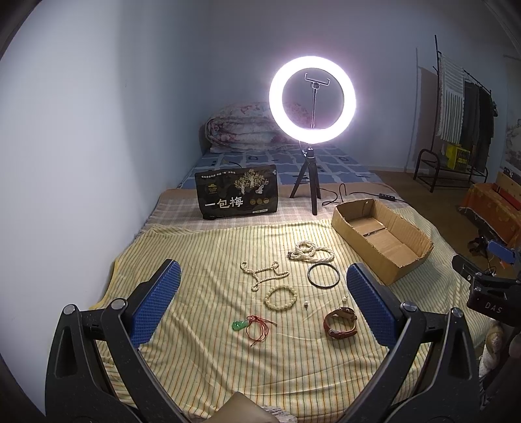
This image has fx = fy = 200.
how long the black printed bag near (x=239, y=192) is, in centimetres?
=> 23.8 cm.
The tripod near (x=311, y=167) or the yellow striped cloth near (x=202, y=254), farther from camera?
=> The tripod.
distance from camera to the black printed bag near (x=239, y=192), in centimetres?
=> 58.2 cm.
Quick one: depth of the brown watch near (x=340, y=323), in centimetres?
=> 29.5 cm.
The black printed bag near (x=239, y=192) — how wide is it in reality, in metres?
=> 0.146 m.
